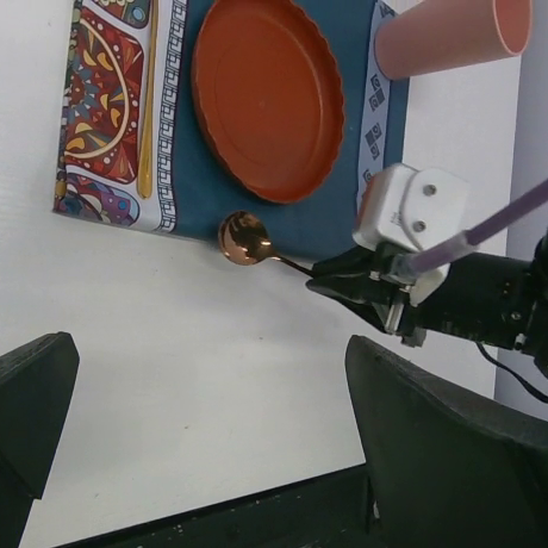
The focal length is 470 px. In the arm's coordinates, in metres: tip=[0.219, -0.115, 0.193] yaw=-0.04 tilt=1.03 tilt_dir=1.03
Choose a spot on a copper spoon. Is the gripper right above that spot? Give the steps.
Copper spoon: at (243, 235)
Where the gripper would land: (34, 304)
Error right in the picture ≈ 0.144 m
Error up in the picture ≈ 0.050 m
Picture right, in the arm's axes = (cos(yaw), sin(yaw)) = (cos(-0.04), sin(-0.04)) = (0.999, -0.040)
Picture up, in the arm's axes = (-sin(yaw), cos(yaw)) = (0.040, 0.999)
Move = error right * picture right + error up * picture up = 0.144 * (0.999, -0.040) + 0.050 * (0.040, 0.999) = (0.146, 0.044) m
New position = tip + move = (0.219, -0.115) + (0.146, 0.044) = (0.365, -0.071) m
Length of the move = sqrt(0.146^2 + 0.044^2) = 0.152 m
Lined up (within 0.02 m)? 0.152 >= 0.02, so no
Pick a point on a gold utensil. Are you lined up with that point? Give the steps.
Gold utensil: at (144, 151)
Where the gripper would land: (34, 304)
Error right in the picture ≈ 0.075 m
Error up in the picture ≈ 0.107 m
Picture right, in the arm's axes = (cos(yaw), sin(yaw)) = (cos(-0.04), sin(-0.04)) = (0.999, -0.040)
Picture up, in the arm's axes = (-sin(yaw), cos(yaw)) = (0.040, 0.999)
Move = error right * picture right + error up * picture up = 0.075 * (0.999, -0.040) + 0.107 * (0.040, 0.999) = (0.079, 0.104) m
New position = tip + move = (0.219, -0.115) + (0.079, 0.104) = (0.298, -0.011) m
Length of the move = sqrt(0.079^2 + 0.104^2) = 0.131 m
Lined up (within 0.02 m)? 0.131 >= 0.02, so no
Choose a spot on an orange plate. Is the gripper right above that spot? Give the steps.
Orange plate: at (267, 83)
Where the gripper would land: (34, 304)
Error right in the picture ≈ 0.198 m
Error up in the picture ≈ 0.187 m
Picture right, in the arm's axes = (cos(yaw), sin(yaw)) = (cos(-0.04), sin(-0.04)) = (0.999, -0.040)
Picture up, in the arm's axes = (-sin(yaw), cos(yaw)) = (0.040, 0.999)
Move = error right * picture right + error up * picture up = 0.198 * (0.999, -0.040) + 0.187 * (0.040, 0.999) = (0.205, 0.179) m
New position = tip + move = (0.219, -0.115) + (0.205, 0.179) = (0.424, 0.064) m
Length of the move = sqrt(0.205^2 + 0.179^2) = 0.272 m
Lined up (within 0.02 m)? 0.272 >= 0.02, so no
